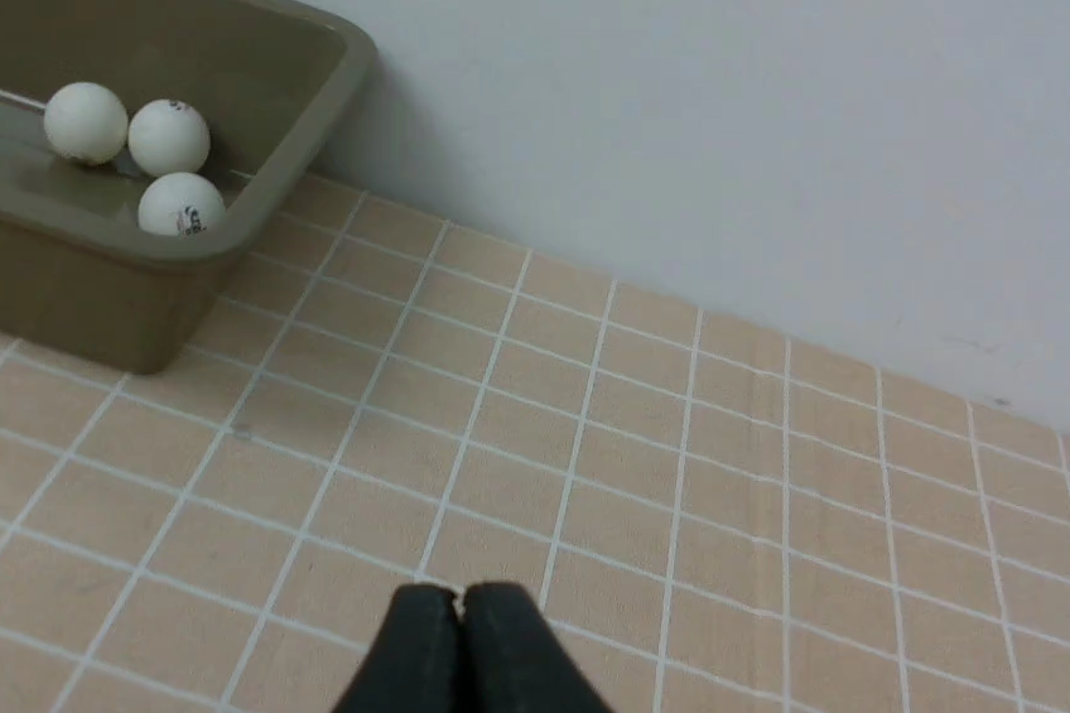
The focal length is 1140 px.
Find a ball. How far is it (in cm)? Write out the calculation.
Pixel: (87, 119)
Opposite edges: (44, 114), (127, 131)
Span in pixels = sqrt((127 - 44)^2 + (131 - 114)^2) = 85 px
True span: about 4.0 cm
Distance = focal length * true span / span in pixels = 1140 * 4.0 / 85 = 53.6 cm
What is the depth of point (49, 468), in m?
0.439
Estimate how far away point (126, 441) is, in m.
0.457
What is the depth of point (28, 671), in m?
0.373
